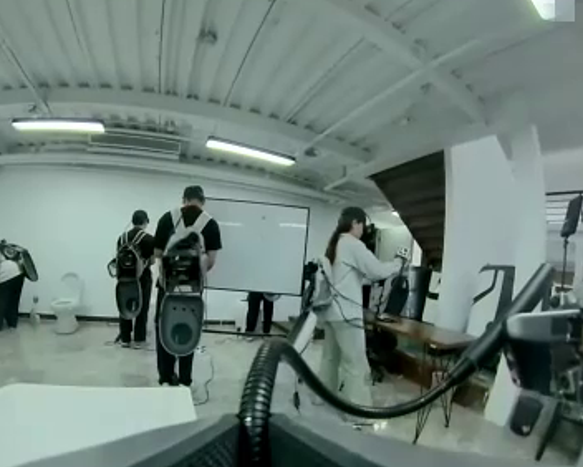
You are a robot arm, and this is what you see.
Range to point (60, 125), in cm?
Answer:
205.5
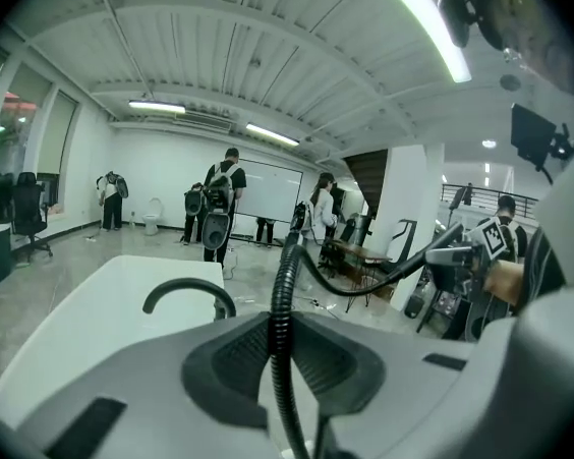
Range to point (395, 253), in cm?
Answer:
241.1
